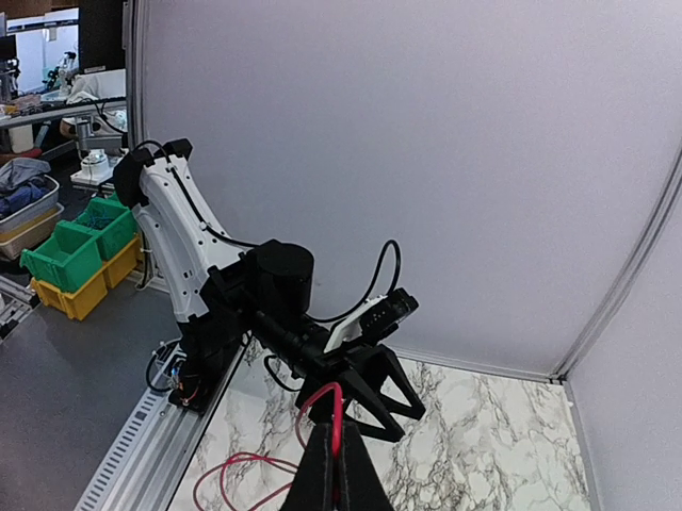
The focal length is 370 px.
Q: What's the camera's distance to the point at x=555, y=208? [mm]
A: 572 mm
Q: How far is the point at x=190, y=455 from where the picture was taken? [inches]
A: 18.9 in
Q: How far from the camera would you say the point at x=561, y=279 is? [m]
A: 0.640 m
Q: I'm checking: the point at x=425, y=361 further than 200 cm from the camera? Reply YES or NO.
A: NO
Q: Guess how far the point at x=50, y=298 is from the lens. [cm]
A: 63.5 cm
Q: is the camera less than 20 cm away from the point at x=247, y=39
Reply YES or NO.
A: NO
